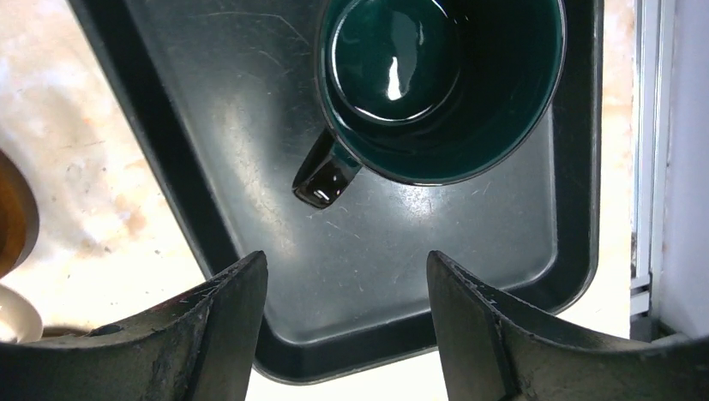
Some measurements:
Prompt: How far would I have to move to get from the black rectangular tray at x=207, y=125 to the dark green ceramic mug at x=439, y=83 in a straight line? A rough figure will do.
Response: 13 centimeters

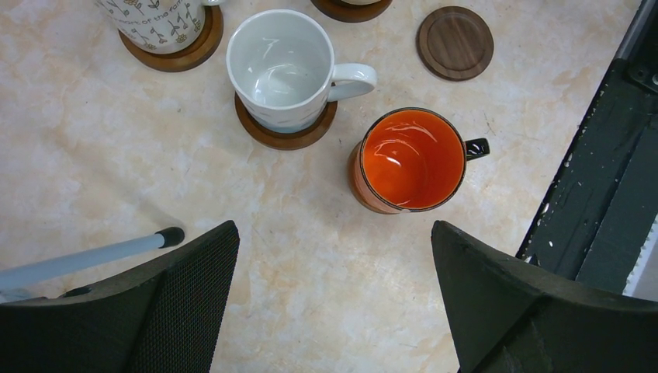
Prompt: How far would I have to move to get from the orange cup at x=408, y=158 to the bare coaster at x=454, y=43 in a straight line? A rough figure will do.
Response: 15 centimeters

